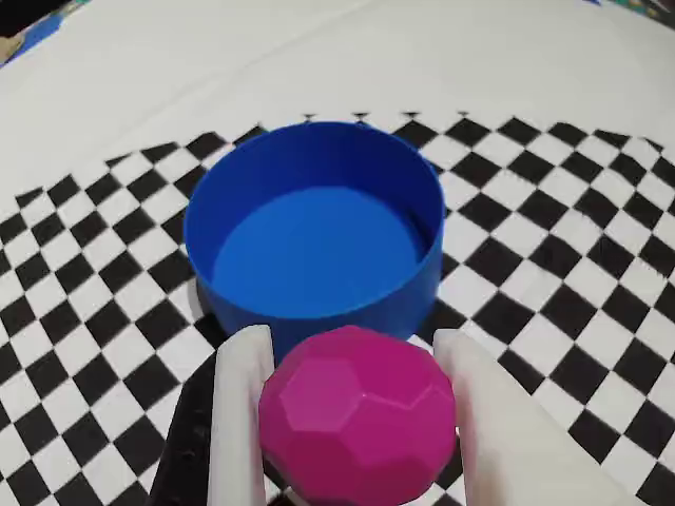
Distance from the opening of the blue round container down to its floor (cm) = 4.0 cm
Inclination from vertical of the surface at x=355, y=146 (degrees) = 2°
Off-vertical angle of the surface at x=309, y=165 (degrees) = 1°
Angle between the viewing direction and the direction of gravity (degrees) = 38°
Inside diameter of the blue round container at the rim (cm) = 9.8 cm
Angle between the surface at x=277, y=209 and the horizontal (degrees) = 2°
